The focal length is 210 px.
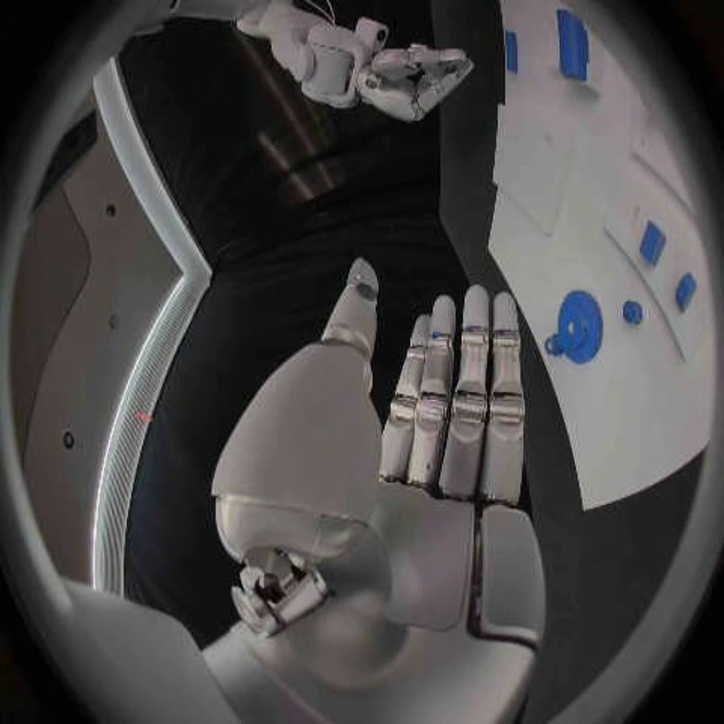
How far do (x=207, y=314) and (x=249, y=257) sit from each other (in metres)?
0.487

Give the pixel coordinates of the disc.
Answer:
(578,323)

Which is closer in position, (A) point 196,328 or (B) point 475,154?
(B) point 475,154

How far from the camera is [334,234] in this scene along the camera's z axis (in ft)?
3.754

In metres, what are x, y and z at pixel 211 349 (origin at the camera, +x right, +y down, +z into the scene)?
(-0.994, -0.069, 1.114)

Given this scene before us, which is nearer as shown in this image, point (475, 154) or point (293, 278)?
point (475, 154)

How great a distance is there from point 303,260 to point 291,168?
17.44 inches

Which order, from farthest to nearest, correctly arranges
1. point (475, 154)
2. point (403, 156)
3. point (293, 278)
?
point (293, 278)
point (403, 156)
point (475, 154)

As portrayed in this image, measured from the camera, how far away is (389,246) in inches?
38.20

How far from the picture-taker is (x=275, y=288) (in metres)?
1.116

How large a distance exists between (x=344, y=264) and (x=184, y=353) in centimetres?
135.2

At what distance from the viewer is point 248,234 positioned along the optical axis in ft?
4.050

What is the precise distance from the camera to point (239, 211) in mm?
1114

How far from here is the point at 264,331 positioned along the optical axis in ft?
3.308

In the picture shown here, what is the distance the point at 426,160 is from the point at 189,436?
174.6cm

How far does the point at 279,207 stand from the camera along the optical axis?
108.3 cm

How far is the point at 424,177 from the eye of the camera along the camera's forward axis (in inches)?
33.95

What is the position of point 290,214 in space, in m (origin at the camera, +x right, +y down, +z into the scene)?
(-0.472, -0.741, 1.118)
